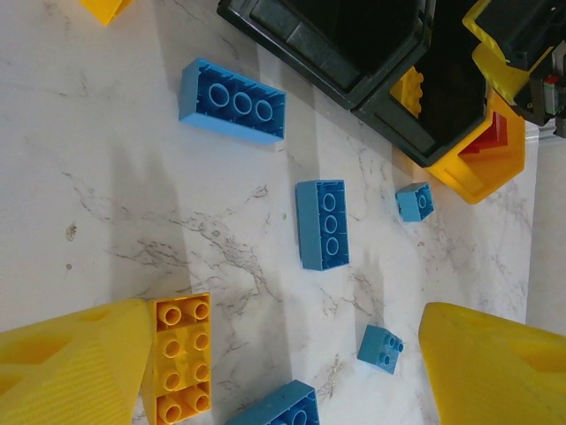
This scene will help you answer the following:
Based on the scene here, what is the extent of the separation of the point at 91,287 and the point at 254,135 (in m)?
0.12

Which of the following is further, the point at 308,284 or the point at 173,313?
the point at 308,284

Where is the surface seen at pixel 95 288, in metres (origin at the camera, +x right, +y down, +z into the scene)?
(-0.092, 0.038, 0.169)

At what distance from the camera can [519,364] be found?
63mm

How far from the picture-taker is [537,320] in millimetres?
653

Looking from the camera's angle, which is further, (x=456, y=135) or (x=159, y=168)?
(x=456, y=135)

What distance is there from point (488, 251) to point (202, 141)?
1.583 feet

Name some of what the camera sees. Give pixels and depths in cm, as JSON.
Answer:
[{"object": "yellow lego", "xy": [182, 359], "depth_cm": 17.7}]

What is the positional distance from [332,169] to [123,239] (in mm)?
173

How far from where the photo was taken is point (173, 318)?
17.4 cm

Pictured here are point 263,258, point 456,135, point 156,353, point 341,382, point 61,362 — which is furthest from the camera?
point 456,135

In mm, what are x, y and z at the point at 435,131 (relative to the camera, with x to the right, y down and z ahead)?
(146, -76, 328)

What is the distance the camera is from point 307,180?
10.57 inches

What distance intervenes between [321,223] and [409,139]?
12.5 cm

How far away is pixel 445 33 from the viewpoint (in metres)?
0.35

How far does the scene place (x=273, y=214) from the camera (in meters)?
0.25

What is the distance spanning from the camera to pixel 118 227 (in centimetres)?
17.8

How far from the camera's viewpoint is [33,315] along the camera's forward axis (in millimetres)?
153
